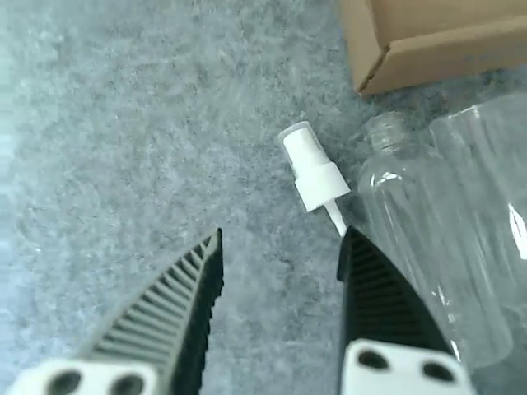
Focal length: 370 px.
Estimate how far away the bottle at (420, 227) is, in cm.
18.8
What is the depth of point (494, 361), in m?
0.187
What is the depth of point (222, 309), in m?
0.205
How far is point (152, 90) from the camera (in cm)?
22.8
